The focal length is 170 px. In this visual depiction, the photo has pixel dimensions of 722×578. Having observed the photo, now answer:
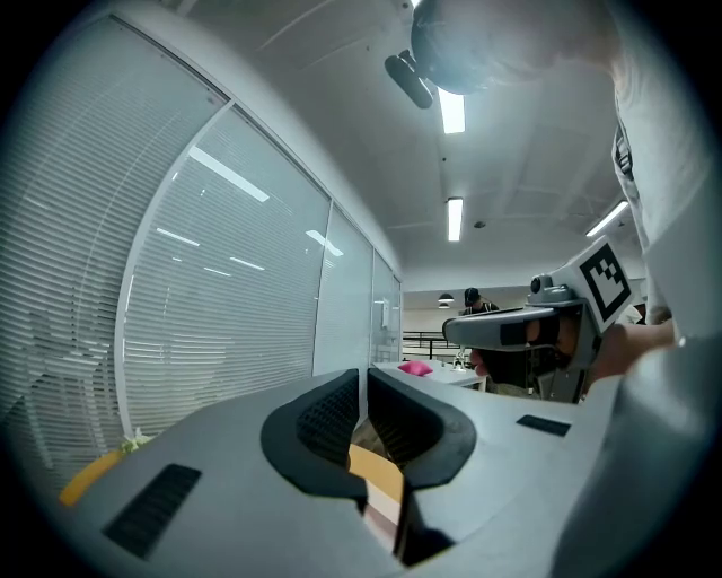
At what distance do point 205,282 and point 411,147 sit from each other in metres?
2.84

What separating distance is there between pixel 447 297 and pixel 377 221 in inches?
112.11

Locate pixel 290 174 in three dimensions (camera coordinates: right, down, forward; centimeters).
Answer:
(-52.4, -84.8, 107.3)

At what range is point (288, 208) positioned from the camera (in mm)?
1068

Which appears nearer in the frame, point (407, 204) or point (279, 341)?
point (279, 341)

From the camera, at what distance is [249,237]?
816 millimetres

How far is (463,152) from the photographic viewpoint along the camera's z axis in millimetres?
1994

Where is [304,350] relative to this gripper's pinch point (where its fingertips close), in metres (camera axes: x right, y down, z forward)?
(-0.418, 0.390, 1.037)

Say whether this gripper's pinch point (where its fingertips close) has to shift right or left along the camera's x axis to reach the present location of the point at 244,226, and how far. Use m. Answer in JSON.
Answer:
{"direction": "left", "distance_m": 0.638}

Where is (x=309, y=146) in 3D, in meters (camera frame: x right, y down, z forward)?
(-0.467, -1.289, 1.243)

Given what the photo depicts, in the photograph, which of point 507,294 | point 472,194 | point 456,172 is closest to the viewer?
point 456,172

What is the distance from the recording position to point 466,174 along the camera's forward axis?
2336 mm

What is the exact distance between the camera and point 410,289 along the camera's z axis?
4534 mm

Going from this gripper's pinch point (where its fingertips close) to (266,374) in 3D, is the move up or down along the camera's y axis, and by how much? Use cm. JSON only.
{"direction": "down", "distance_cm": 44.1}

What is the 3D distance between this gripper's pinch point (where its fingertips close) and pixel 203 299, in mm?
856

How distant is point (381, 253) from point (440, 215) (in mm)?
1631

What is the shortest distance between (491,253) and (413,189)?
10.053 feet

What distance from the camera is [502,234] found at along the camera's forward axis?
3535 mm

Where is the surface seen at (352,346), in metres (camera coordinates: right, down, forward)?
(-0.095, 0.619, 1.781)

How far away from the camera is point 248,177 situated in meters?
0.78

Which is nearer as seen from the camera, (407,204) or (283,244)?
(283,244)

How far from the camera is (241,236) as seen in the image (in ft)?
2.54

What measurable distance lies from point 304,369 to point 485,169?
3.76 meters

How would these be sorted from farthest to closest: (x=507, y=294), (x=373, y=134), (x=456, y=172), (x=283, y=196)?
(x=507, y=294) → (x=456, y=172) → (x=373, y=134) → (x=283, y=196)

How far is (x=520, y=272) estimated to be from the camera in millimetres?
3564

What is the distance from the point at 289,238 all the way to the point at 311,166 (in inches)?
29.94

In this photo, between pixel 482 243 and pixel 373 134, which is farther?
pixel 482 243
